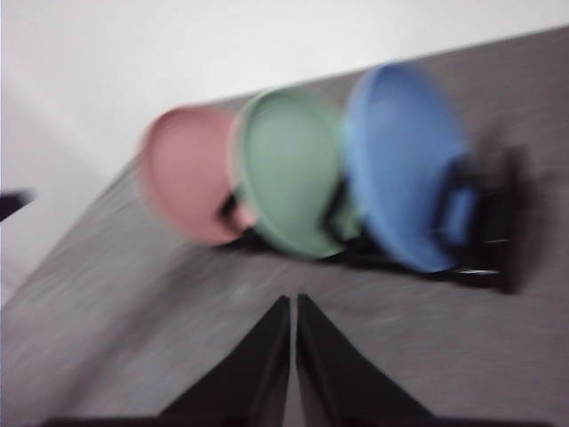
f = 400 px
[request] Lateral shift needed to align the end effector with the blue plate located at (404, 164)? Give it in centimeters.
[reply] Right: 11.1 centimetres
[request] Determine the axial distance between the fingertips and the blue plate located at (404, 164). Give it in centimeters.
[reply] 28.1 centimetres
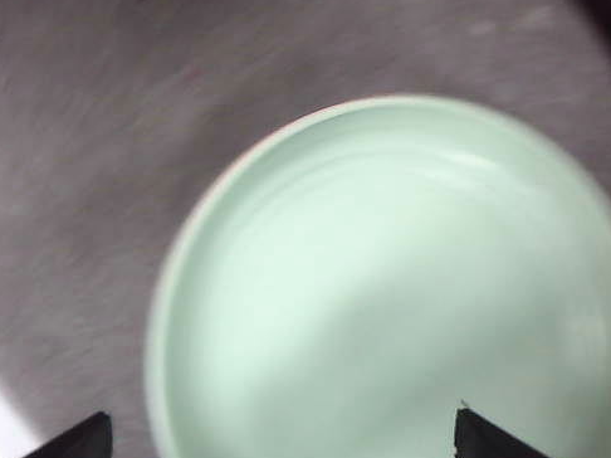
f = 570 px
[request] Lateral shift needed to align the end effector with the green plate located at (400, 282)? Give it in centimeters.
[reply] Right: 5.1 centimetres
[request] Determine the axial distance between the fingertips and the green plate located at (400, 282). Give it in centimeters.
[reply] 13.4 centimetres
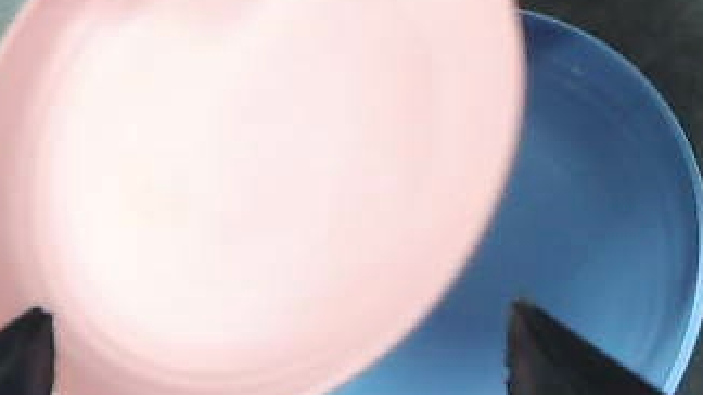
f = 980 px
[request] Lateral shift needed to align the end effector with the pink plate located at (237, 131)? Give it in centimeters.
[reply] Left: 1.4 centimetres
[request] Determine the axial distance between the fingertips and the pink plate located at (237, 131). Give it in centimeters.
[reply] 20.6 centimetres
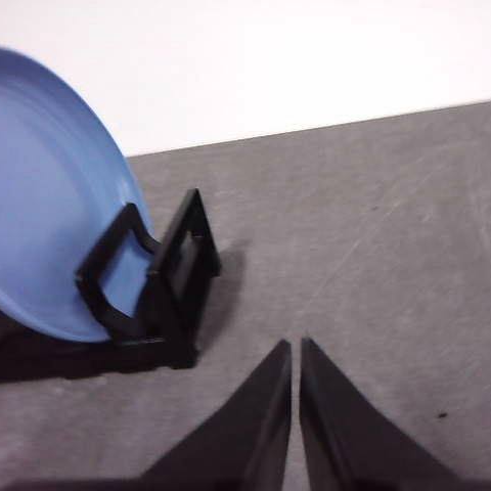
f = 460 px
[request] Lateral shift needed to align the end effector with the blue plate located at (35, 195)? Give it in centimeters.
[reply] Left: 17.7 centimetres
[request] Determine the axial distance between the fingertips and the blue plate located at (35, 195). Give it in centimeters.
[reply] 20.3 centimetres
